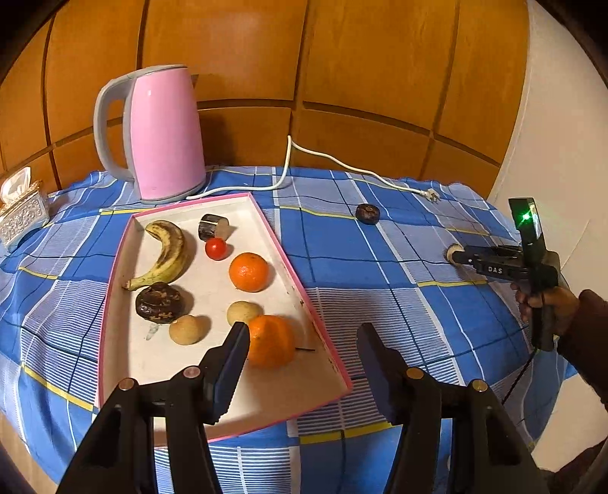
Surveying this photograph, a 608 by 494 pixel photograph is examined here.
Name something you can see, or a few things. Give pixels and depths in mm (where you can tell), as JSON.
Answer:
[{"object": "tomato", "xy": [216, 249], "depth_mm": 248}, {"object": "pink kettle", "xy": [163, 133], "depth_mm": 273}, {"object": "tissue box", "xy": [23, 213]}, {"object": "dark fruit", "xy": [159, 302], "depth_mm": 173}, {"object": "banana", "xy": [167, 251], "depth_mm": 228}, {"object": "pink-rimmed tray", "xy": [301, 293], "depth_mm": 206}]

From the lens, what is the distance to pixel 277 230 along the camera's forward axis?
0.319 metres

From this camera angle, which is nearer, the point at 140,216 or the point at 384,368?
the point at 384,368

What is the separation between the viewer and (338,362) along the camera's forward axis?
0.159 meters

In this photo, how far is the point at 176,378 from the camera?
71 millimetres

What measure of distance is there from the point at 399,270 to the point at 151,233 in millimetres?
336

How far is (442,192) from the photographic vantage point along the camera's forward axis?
581mm

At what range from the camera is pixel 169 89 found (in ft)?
0.771

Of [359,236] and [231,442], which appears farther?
[359,236]

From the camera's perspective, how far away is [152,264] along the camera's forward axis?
243mm

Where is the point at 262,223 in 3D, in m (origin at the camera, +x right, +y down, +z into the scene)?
(-0.050, -0.052, 0.287)

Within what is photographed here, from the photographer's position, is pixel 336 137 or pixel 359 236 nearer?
pixel 359 236

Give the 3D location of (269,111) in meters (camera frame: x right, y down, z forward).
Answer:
(-0.074, -0.347, 0.441)

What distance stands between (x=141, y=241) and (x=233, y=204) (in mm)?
146

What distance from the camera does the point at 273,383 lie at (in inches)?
6.59

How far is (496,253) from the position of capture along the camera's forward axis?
0.272m

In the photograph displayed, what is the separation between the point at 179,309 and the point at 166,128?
0.927 ft

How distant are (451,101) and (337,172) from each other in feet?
1.371
